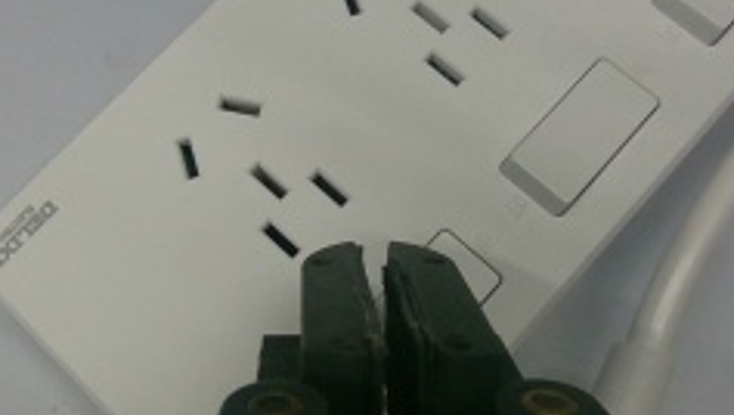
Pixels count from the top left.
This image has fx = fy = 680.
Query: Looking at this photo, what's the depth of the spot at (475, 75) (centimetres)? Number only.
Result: 12.7
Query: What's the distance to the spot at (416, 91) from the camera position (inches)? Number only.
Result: 5.0
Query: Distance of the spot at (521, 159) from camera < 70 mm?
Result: no
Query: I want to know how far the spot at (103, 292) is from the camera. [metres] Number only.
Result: 0.116
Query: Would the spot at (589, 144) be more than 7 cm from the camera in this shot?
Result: yes
